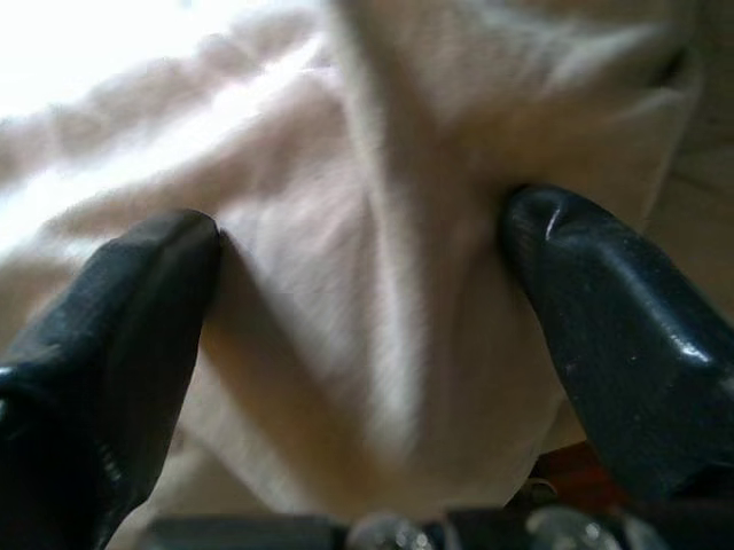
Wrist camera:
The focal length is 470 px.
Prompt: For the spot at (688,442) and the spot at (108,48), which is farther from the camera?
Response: spot at (108,48)

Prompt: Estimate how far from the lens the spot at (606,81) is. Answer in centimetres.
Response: 8.9

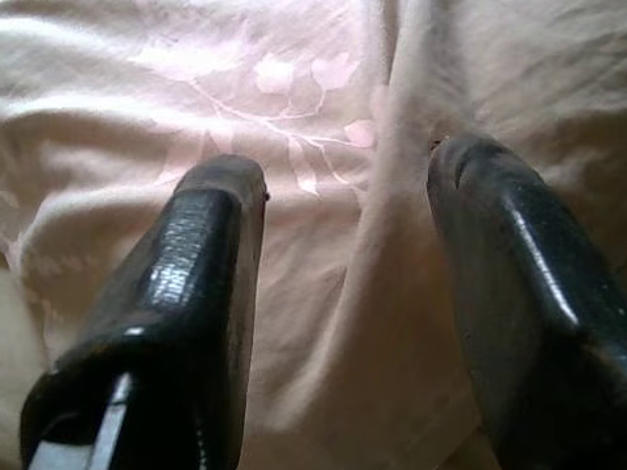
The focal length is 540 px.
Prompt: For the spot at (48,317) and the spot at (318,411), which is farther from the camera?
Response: spot at (48,317)

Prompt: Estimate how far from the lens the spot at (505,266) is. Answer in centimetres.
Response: 6.4

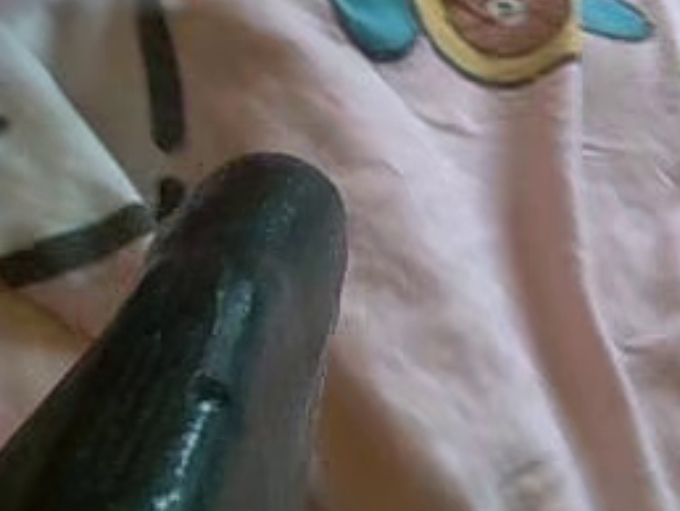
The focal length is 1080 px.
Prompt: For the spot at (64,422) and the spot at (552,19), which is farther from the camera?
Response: spot at (552,19)

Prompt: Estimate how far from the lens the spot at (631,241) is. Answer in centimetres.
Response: 33.4

